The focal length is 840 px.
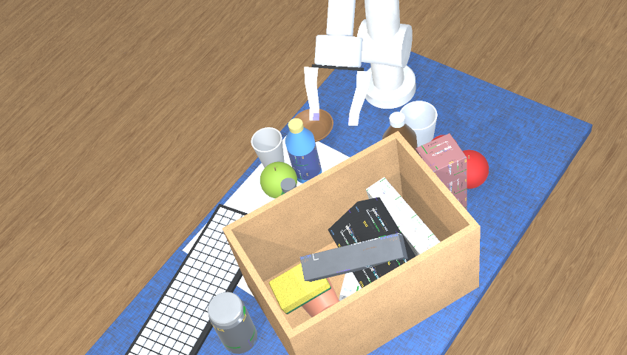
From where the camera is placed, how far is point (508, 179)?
1.75 metres

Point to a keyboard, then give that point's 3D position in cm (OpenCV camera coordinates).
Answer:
[191,293], at (-24.5, 23.3, 168.7)

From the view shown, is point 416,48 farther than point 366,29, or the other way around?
point 416,48

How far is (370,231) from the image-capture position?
58.91 inches

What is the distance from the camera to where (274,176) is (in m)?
1.76

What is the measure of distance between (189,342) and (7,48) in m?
2.24

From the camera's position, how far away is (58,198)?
9.630 feet

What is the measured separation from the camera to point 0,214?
9.618ft

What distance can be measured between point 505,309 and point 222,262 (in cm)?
106.2

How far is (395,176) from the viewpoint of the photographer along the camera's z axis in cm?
167.3

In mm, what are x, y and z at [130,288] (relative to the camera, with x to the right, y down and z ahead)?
(-584, 355, 2676)

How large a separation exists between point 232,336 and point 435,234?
446 millimetres

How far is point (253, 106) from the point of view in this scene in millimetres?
3051

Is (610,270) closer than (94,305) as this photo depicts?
Yes

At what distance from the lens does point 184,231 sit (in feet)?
9.10

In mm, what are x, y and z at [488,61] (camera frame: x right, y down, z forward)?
(627, -415, 3007)

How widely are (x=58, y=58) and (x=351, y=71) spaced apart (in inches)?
69.57
